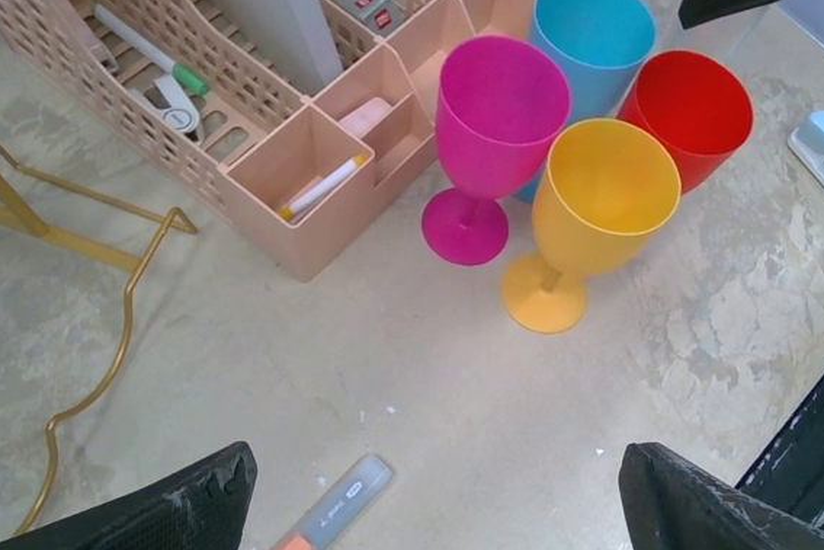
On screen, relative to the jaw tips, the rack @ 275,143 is higher.
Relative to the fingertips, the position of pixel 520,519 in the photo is lower.
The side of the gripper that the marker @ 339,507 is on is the left.
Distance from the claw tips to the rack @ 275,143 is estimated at 363 millimeters.
